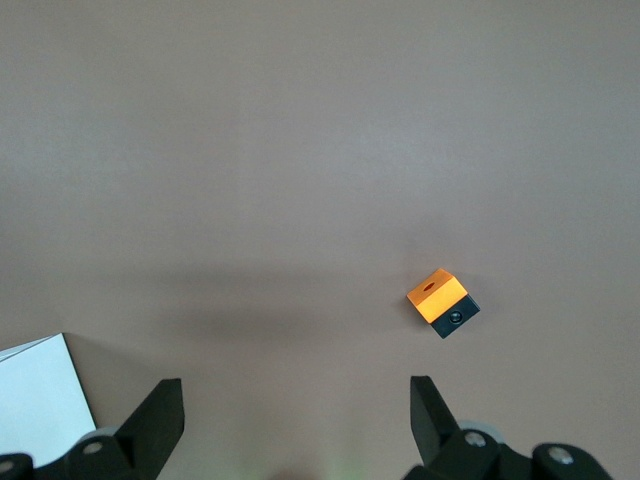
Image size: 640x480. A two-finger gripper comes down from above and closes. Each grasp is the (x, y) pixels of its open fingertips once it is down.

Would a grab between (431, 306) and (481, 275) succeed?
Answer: No

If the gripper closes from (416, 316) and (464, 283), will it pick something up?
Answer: Yes

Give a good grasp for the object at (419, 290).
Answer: [[419, 321], [466, 284]]

